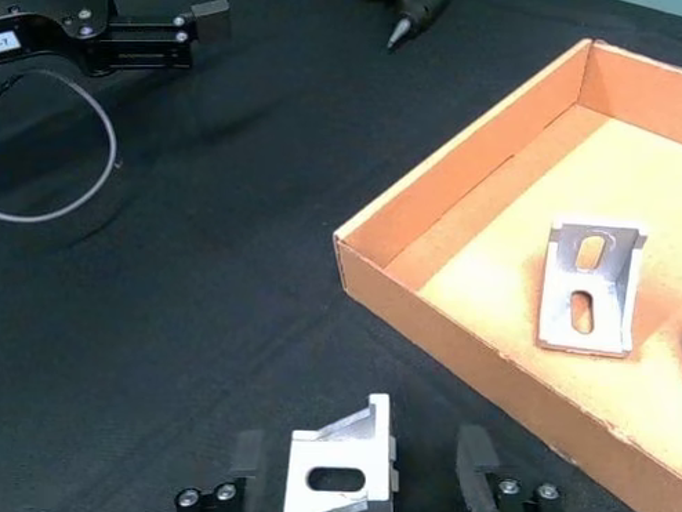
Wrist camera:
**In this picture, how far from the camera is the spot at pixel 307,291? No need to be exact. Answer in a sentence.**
It's about 0.27 metres away.

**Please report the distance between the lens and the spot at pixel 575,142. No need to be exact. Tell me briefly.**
About 0.32 metres.

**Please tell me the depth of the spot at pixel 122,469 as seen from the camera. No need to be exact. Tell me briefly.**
0.22 metres.

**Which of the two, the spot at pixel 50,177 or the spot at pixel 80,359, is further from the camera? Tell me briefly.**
The spot at pixel 50,177, I'd say.

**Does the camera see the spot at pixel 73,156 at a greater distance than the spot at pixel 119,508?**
yes

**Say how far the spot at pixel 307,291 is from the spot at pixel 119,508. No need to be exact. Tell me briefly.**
0.12 metres

